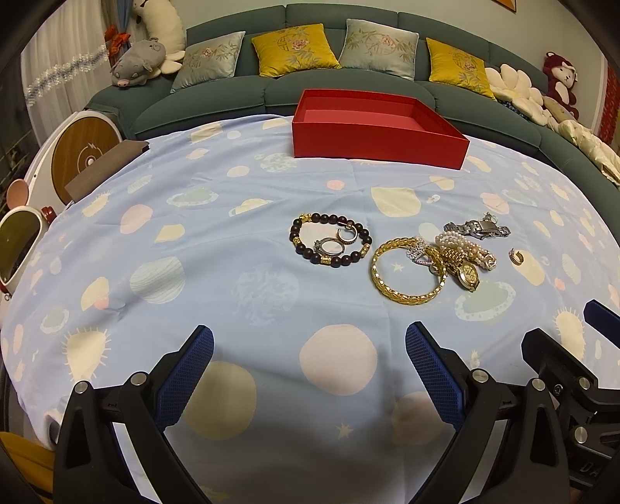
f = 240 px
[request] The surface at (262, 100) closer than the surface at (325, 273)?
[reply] No.
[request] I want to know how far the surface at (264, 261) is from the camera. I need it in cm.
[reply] 18.3
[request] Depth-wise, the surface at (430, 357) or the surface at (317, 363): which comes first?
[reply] surface at (430, 357)
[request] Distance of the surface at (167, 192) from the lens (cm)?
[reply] 25.7
